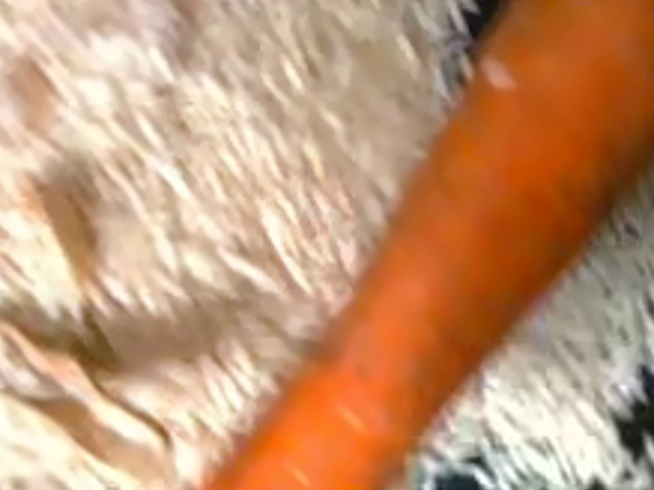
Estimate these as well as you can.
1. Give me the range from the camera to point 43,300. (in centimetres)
14.8 centimetres.
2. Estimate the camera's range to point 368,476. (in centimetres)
13.7 centimetres.
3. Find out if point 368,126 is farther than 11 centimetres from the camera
Yes.
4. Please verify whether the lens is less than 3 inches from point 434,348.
No.
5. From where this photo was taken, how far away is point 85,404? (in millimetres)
148 millimetres.
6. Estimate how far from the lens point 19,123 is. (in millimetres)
154 millimetres.
